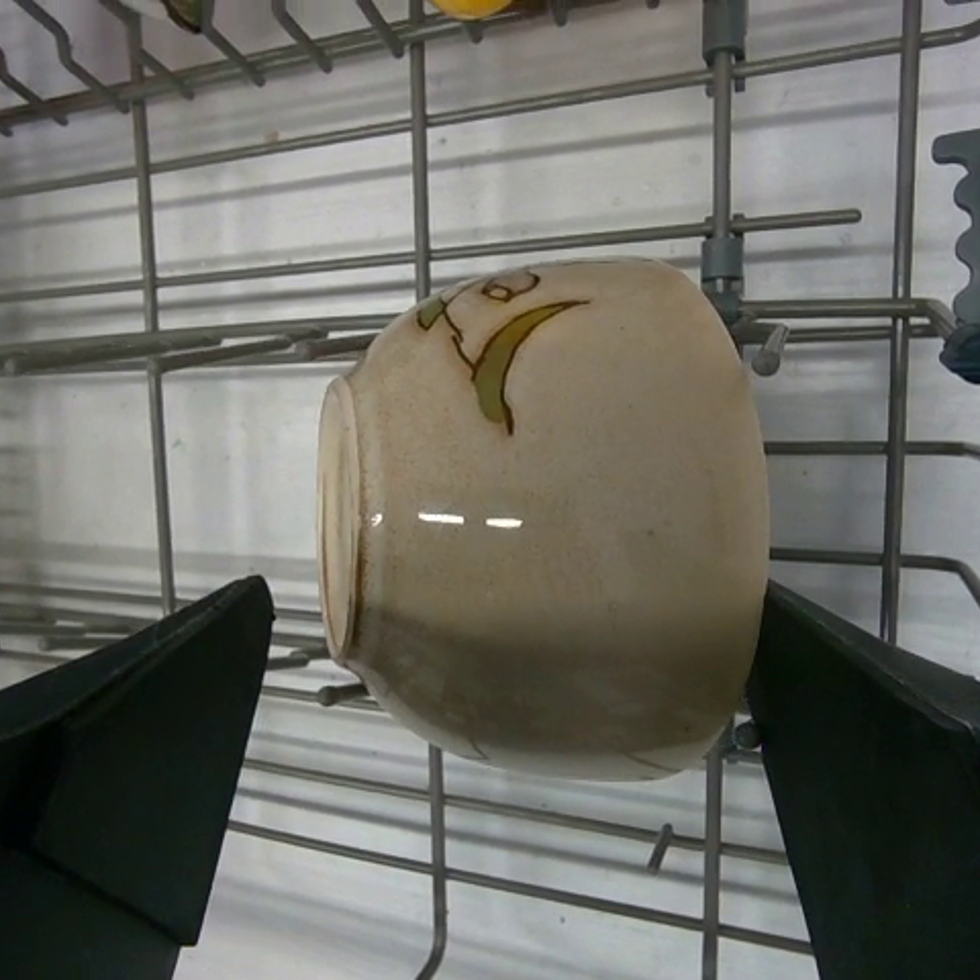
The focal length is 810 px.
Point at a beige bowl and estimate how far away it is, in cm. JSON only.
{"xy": [542, 470], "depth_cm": 12.0}
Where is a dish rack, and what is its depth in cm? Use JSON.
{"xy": [11, 621], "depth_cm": 34.2}
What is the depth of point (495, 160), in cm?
26.2
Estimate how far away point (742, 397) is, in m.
0.12
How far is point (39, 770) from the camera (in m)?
0.08
